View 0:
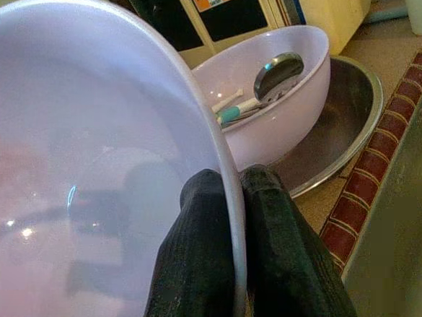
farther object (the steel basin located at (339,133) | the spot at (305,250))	steel basin located at (339,133)
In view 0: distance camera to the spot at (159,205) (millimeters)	121
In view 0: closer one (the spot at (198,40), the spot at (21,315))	spot at (21,315)
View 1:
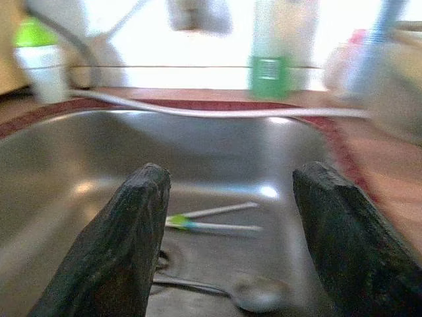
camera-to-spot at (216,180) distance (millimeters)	424
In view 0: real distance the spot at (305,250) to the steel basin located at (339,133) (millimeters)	156
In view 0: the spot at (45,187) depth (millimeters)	135
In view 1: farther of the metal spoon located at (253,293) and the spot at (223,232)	spot at (223,232)
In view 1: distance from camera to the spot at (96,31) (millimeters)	443
